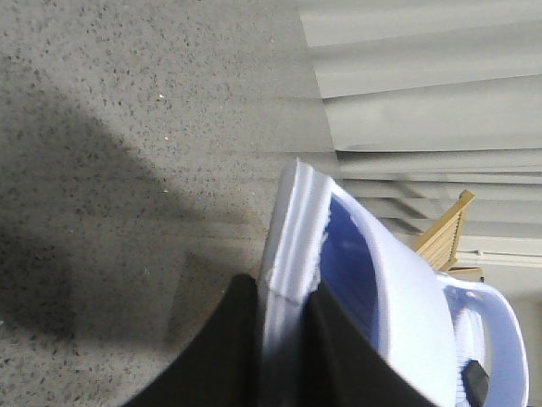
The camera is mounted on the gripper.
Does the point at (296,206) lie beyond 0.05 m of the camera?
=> Yes.
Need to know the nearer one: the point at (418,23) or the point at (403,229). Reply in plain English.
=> Should be the point at (418,23).
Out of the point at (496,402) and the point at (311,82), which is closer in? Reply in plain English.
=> The point at (496,402) is nearer.
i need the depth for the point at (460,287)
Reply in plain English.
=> The depth is 0.298 m.
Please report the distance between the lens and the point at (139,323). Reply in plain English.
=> It's 0.282 m away.
